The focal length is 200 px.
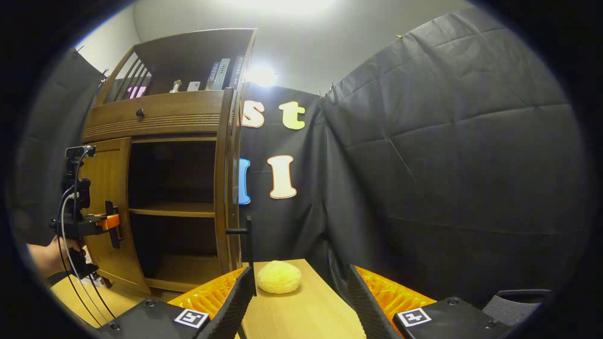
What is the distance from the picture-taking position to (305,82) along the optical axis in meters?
1.570

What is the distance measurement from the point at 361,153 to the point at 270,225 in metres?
0.786

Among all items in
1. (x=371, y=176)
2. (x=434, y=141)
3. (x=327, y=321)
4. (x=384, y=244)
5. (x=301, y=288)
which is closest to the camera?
(x=327, y=321)

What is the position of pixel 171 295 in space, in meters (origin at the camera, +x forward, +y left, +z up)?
(0.390, 0.432, -0.452)

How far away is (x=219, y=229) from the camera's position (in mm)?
194

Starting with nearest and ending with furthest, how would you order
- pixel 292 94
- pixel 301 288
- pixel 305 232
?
pixel 301 288, pixel 305 232, pixel 292 94

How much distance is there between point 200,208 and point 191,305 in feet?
1.666

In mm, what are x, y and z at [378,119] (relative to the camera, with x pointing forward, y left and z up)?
(836, -358, 273)

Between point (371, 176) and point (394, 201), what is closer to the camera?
point (394, 201)

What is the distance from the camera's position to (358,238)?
908 millimetres

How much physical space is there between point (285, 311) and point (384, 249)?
509 mm

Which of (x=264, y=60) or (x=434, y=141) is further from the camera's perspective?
(x=264, y=60)

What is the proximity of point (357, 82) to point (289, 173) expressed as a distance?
0.830 m

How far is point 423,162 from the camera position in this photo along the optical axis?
0.564m

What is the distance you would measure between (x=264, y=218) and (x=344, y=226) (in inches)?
20.95

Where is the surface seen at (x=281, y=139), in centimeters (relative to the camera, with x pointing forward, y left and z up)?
(137.6, 14.6, 25.2)

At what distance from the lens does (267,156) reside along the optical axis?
1308 millimetres

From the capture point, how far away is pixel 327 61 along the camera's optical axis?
60.90 inches

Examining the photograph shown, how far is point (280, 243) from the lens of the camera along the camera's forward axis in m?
1.240

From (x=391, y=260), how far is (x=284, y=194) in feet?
2.776

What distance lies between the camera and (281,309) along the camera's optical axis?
0.481 m

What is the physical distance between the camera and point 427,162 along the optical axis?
1.786 ft

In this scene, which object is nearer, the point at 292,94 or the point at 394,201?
the point at 394,201
